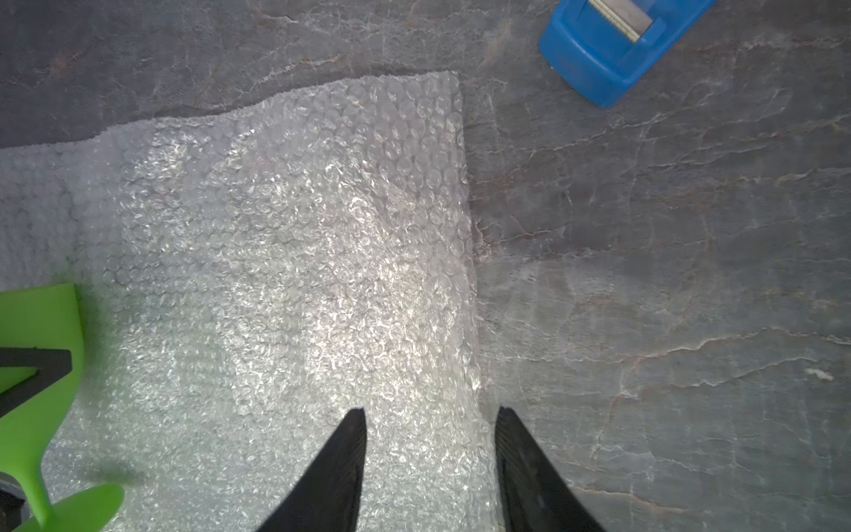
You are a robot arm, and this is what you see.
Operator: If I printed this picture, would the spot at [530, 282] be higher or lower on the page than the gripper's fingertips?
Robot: higher
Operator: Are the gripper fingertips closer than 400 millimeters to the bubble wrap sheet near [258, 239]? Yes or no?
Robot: yes
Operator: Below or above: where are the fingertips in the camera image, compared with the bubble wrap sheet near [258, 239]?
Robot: below
